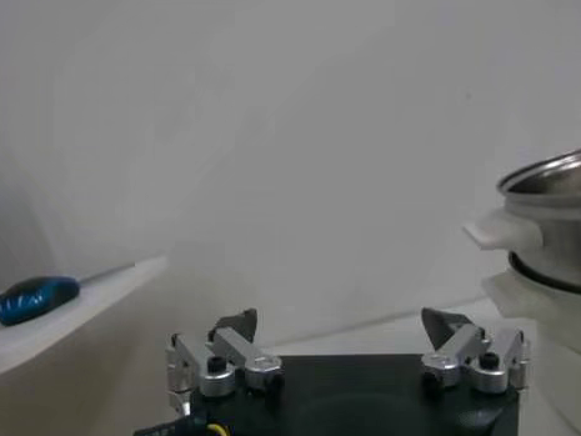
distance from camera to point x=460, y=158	64.0 cm.
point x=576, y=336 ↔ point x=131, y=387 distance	77.9 cm.
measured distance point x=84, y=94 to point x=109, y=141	9.4 cm.
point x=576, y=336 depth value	29.6 cm.
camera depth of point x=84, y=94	75.7 cm.
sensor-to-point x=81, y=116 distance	76.4 cm.
